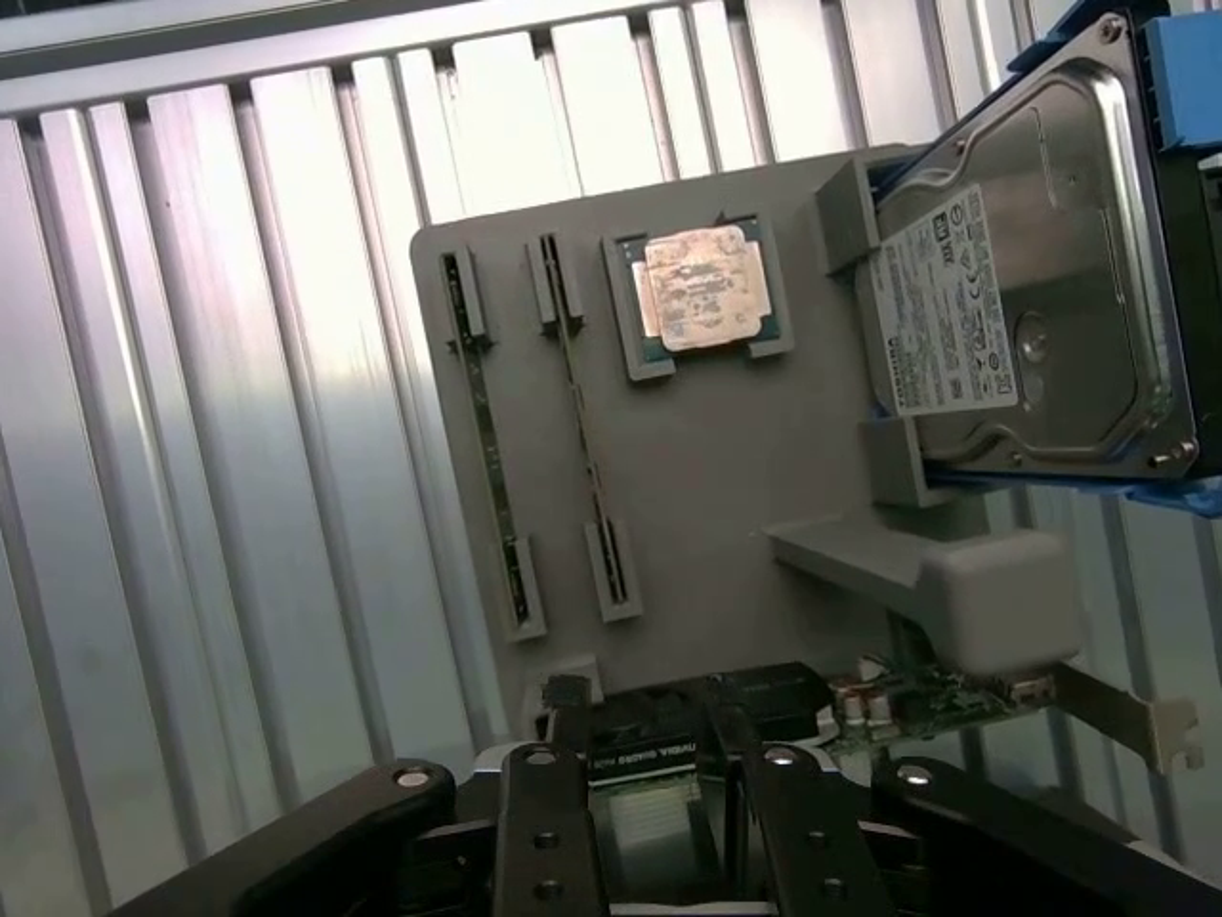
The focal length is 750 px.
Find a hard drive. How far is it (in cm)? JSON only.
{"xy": [1016, 295], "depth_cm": 19.7}
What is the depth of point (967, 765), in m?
0.316
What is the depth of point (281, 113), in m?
0.291
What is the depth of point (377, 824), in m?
0.090
